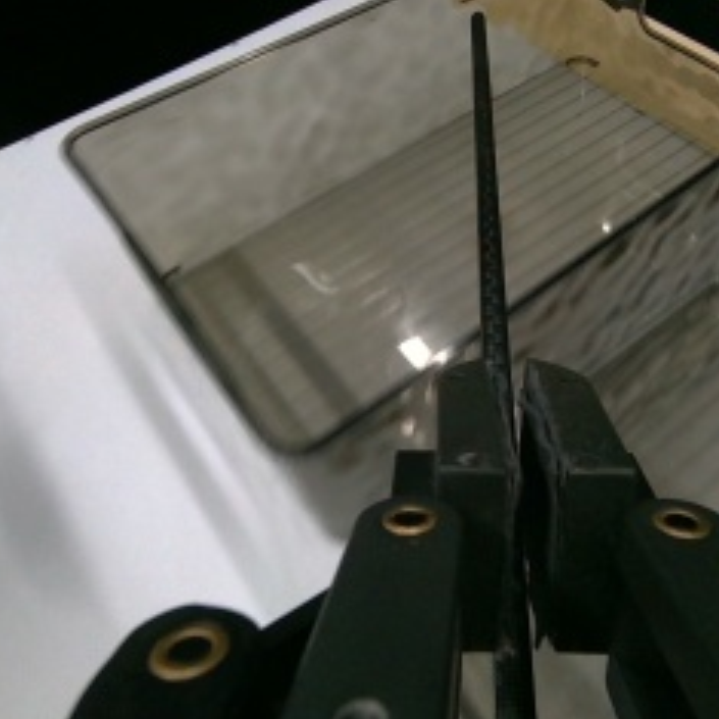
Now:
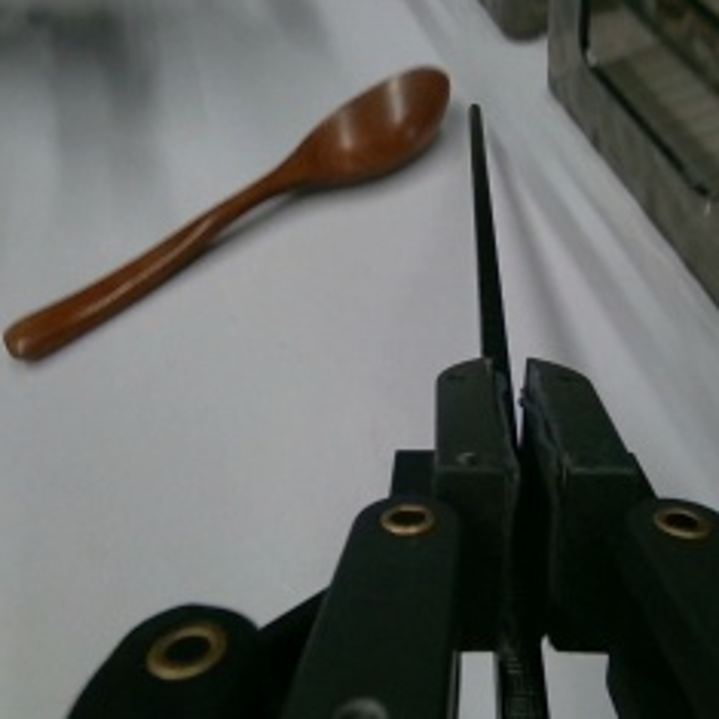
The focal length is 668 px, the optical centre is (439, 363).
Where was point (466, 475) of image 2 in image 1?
on the gripper
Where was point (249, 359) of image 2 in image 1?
out of view
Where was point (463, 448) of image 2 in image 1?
on the gripper
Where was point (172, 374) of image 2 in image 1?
out of view
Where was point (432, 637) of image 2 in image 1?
on the gripper
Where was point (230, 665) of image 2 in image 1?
on the gripper
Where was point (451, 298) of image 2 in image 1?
out of view
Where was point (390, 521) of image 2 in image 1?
on the gripper
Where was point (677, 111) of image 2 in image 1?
out of view
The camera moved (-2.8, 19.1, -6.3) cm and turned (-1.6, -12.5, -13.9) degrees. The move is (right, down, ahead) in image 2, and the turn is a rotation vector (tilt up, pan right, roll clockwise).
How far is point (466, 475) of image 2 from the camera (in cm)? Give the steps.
In image 1: it moves with the camera, so can't triangulate
Depth by eye ≈ 7.4 cm
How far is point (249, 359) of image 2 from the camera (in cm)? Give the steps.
In image 1: out of view, so can't triangulate
Depth by eye ≈ 21.4 cm
